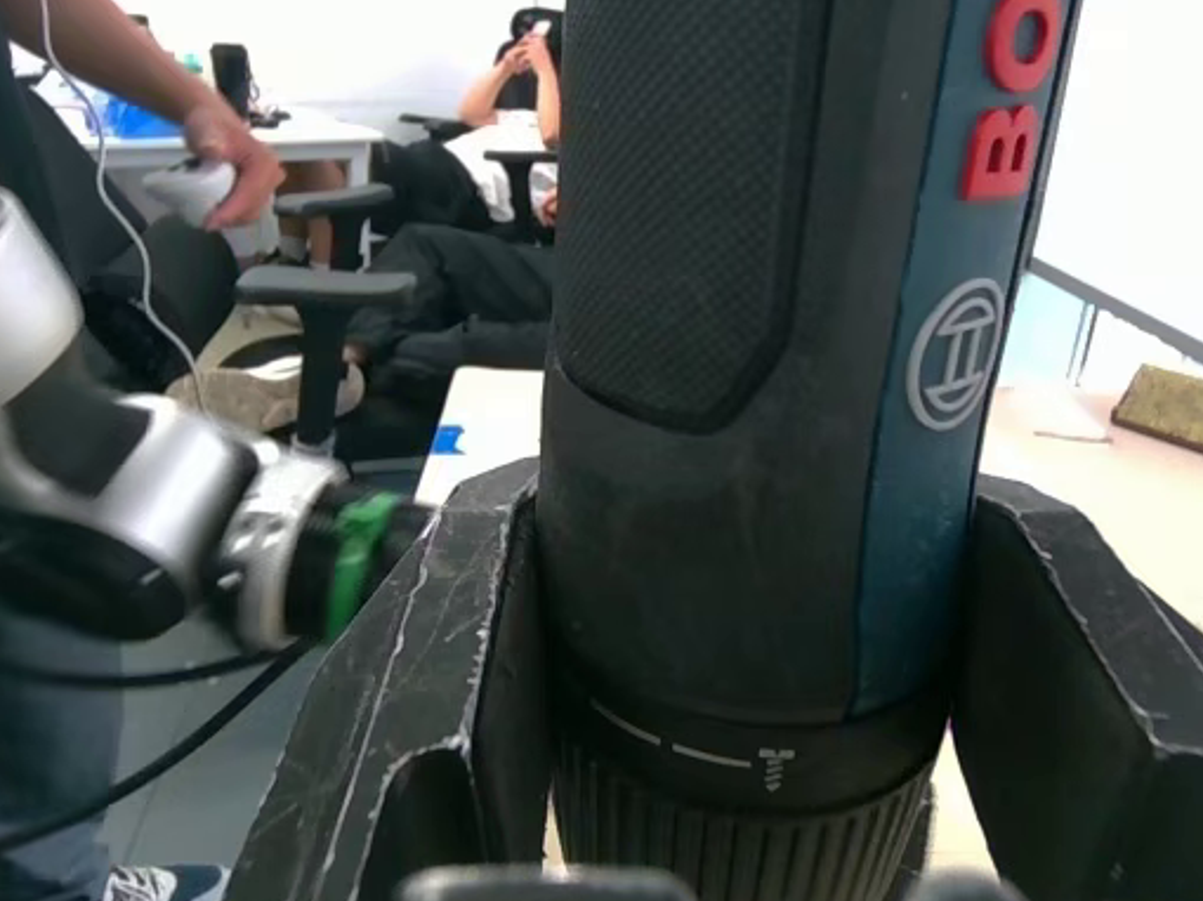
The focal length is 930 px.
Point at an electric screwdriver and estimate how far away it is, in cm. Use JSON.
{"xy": [819, 22], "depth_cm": 5.5}
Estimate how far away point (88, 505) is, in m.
0.291
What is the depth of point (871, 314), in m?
0.060
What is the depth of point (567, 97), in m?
0.066
